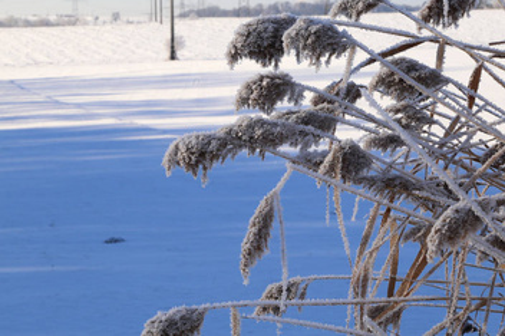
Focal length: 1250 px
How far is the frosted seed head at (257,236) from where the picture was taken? 2.17 m.
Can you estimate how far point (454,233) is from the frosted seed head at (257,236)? 0.46 m.
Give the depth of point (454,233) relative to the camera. 1.83 m.
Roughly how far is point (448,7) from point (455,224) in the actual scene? 0.98 m.
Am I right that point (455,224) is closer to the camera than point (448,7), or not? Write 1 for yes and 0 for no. 1
